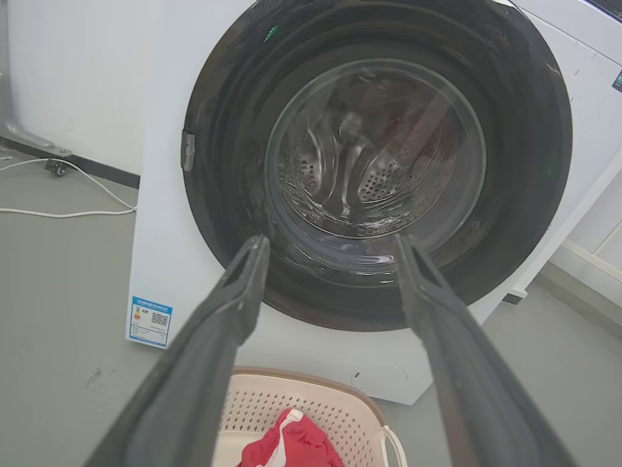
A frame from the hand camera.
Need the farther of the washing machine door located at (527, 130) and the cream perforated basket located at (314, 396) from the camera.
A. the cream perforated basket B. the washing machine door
A.
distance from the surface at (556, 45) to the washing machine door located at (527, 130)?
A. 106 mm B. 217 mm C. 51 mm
A.
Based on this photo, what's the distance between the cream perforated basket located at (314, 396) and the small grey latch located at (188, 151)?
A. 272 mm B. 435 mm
B.
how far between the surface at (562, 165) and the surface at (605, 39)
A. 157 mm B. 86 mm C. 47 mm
A.
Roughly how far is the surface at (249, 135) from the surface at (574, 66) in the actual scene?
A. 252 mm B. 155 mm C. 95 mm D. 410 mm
D.
